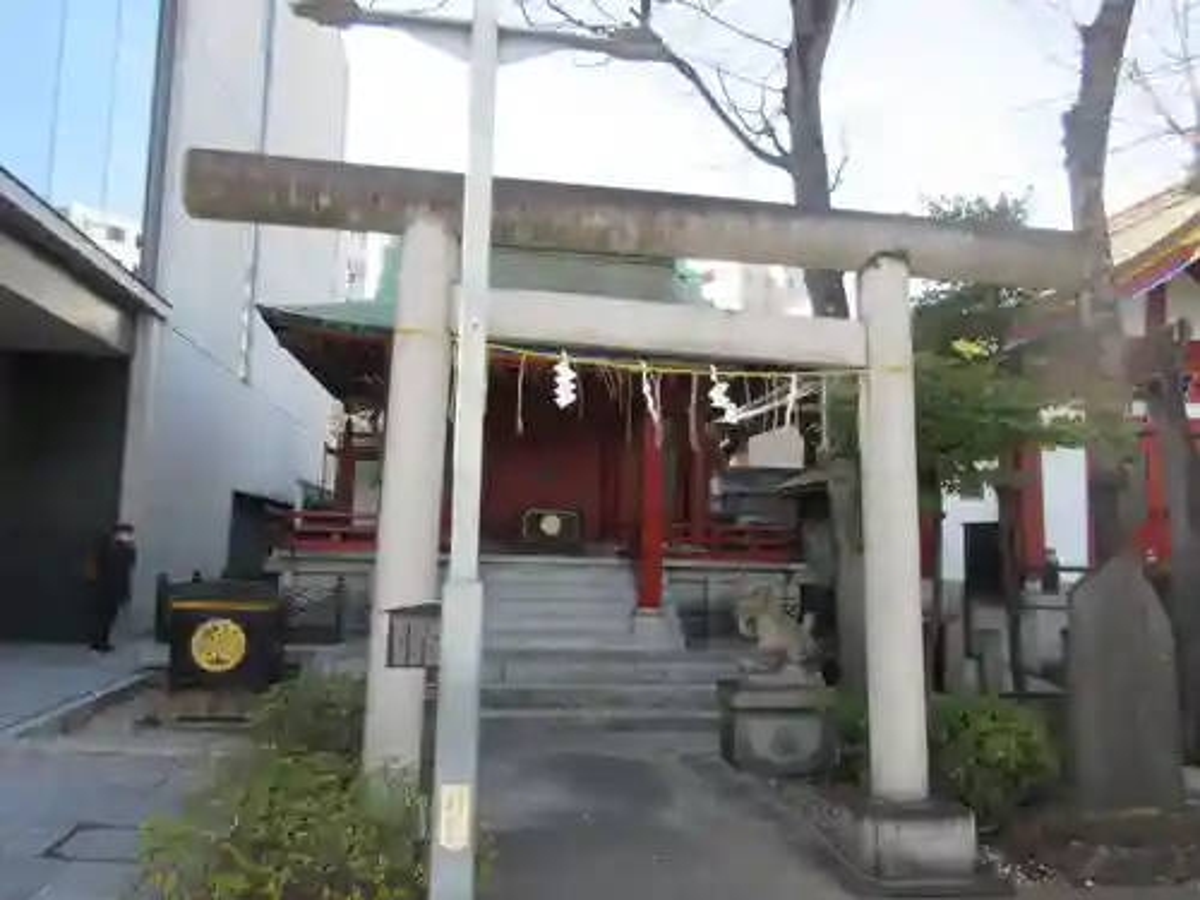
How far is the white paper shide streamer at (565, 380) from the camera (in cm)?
632.8
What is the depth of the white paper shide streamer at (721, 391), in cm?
718.0
